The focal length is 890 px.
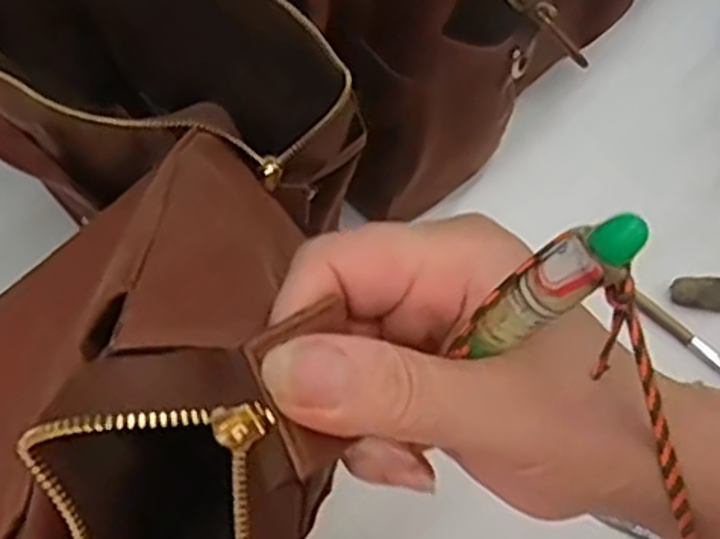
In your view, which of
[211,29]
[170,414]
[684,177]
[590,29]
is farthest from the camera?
[684,177]

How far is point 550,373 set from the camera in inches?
8.13

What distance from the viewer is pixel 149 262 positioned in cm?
28.0

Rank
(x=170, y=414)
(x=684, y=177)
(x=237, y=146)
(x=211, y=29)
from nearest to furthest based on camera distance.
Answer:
(x=170, y=414), (x=237, y=146), (x=211, y=29), (x=684, y=177)

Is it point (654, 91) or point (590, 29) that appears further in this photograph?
point (654, 91)

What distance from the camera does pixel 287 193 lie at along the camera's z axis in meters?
0.41

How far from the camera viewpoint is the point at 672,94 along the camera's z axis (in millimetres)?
677

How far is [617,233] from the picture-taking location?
0.17m

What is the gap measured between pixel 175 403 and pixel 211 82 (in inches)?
13.05

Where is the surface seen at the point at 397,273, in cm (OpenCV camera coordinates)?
(0.9, 0.1, 21.1)

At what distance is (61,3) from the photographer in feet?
1.83

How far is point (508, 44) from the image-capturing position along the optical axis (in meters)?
0.46

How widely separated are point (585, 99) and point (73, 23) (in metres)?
0.36

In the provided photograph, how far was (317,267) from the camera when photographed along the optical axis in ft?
0.69

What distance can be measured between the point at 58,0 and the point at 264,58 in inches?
6.96

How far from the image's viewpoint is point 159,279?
0.27m

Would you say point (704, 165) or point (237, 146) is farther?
point (704, 165)

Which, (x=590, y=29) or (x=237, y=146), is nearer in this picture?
(x=237, y=146)

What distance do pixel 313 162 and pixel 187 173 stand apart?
0.08 metres

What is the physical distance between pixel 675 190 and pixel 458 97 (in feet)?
0.82

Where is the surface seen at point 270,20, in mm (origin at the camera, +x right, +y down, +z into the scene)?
(-44, -124, 444)

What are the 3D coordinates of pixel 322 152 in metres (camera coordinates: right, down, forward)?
(-0.017, -0.053, 0.401)
